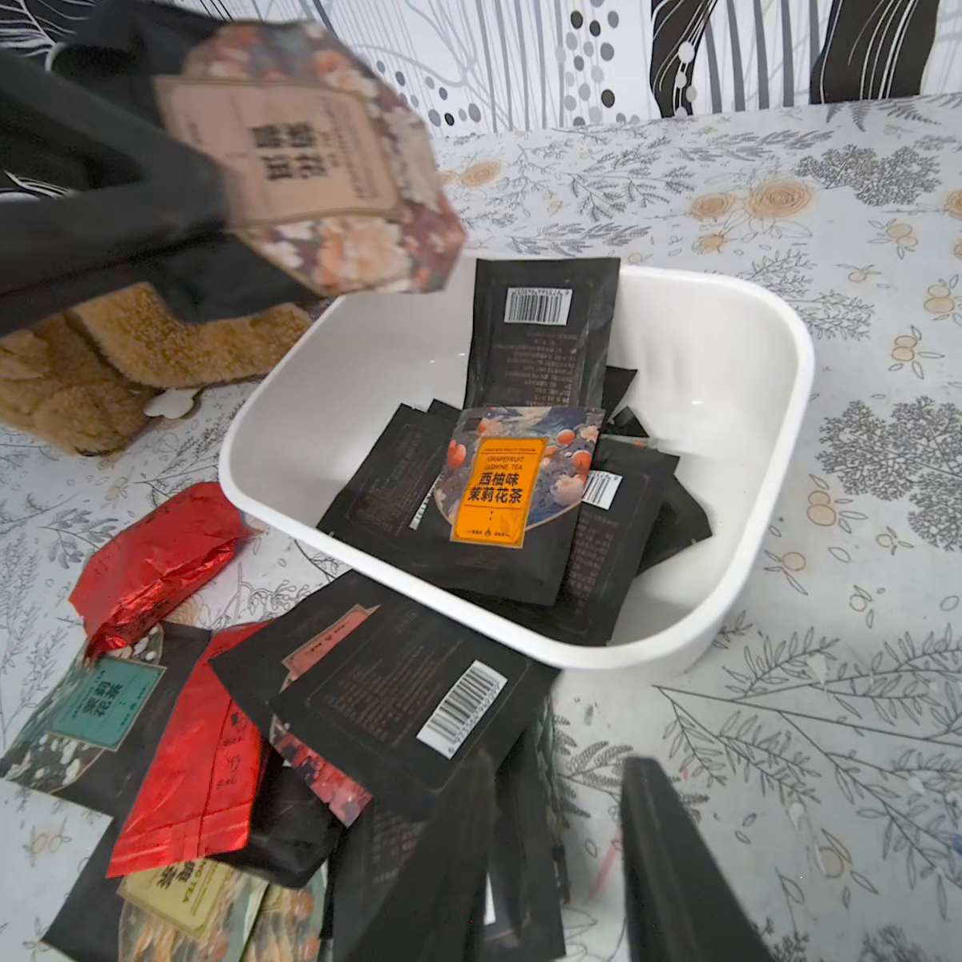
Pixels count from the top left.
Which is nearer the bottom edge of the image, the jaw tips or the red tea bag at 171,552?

The jaw tips are closer to the bottom edge than the red tea bag at 171,552.

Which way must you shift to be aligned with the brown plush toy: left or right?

Left for the brown plush toy.

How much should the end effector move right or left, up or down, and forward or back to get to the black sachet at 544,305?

Move the gripper 0.8 centimeters to the left, 4.2 centimeters up and 20.4 centimeters forward.

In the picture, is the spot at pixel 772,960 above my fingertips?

No.

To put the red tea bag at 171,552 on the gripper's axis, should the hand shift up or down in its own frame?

To aim directly at the red tea bag at 171,552, the end effector must shift, in its own frame, down.

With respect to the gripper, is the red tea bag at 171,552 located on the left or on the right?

Left!

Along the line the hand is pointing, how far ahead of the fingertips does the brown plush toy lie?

Something like 27.6 centimeters.

